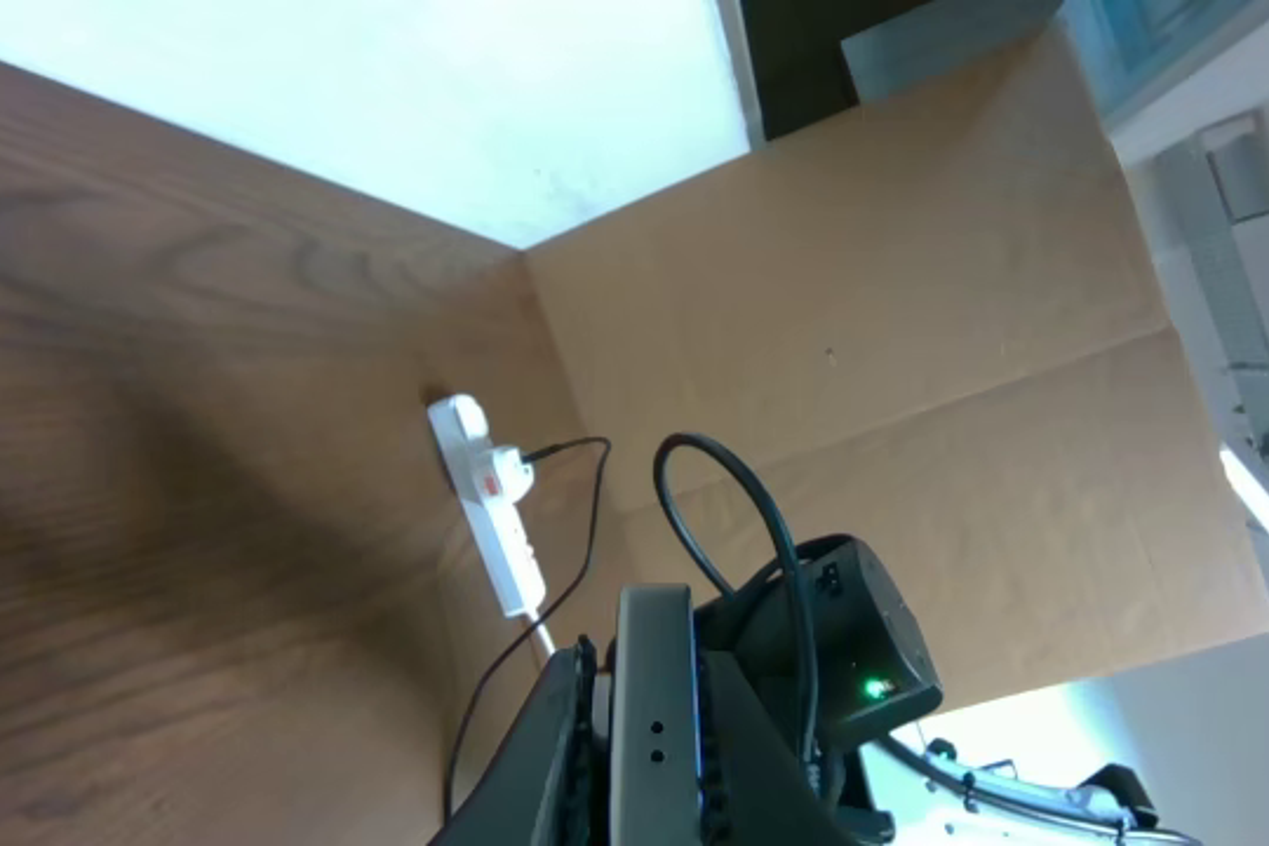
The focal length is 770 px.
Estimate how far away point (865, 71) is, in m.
1.02
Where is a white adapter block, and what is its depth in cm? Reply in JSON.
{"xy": [487, 468], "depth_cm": 68.4}
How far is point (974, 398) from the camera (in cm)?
101.5
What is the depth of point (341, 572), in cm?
50.8
